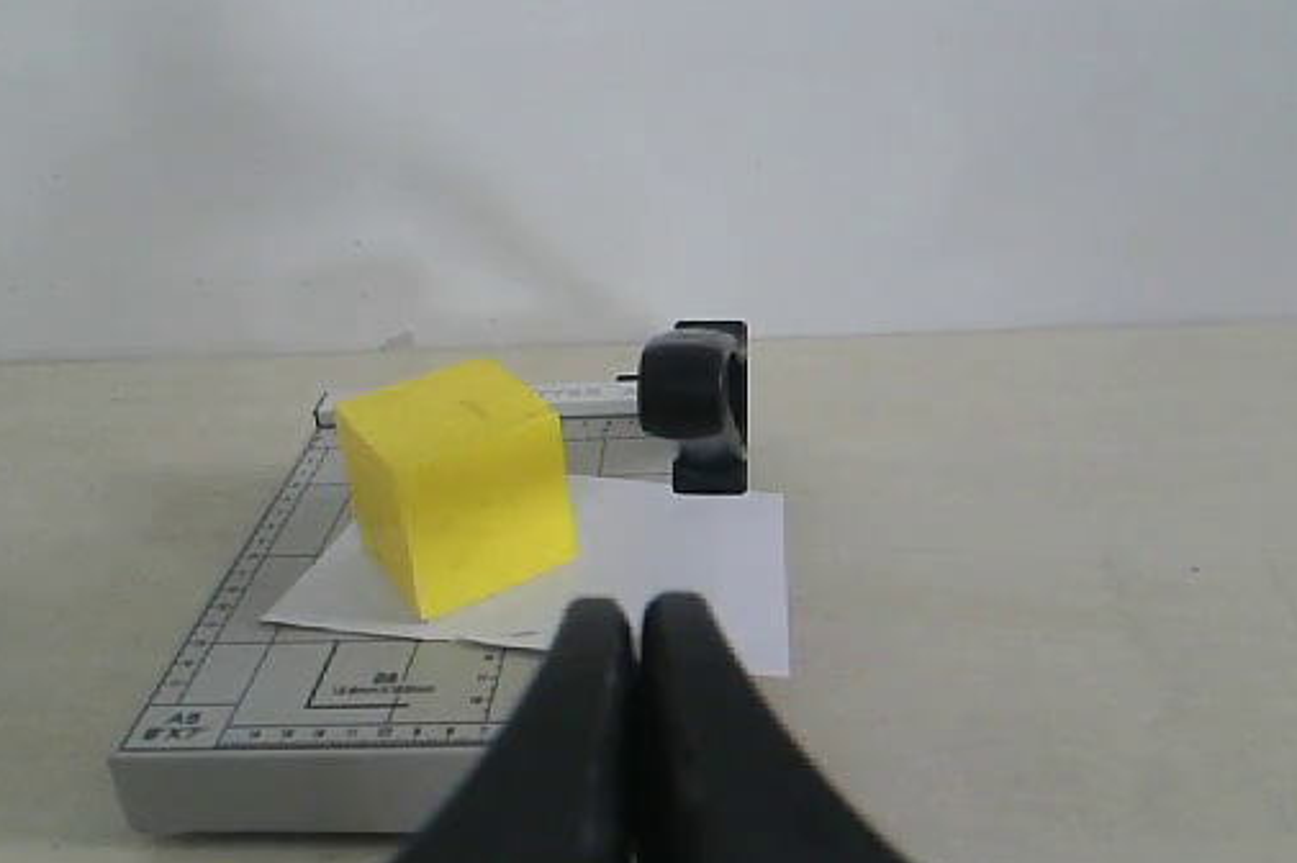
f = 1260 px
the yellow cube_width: 0.08 metres
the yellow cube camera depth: 0.42 metres
